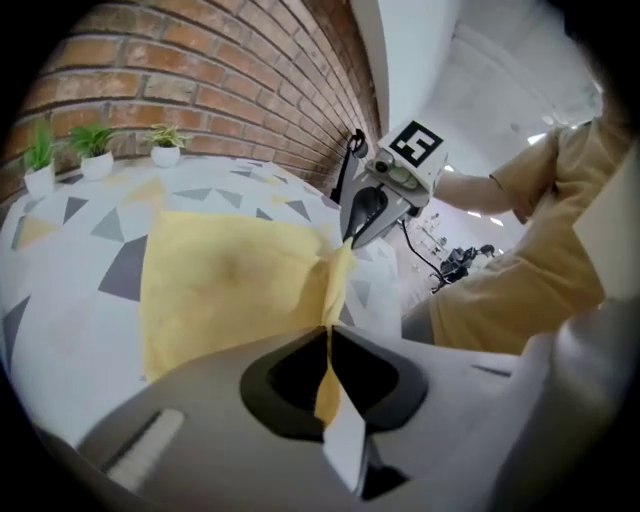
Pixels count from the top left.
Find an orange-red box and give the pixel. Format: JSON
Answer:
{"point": null}
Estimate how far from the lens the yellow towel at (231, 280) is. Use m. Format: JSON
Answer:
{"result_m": 0.139}
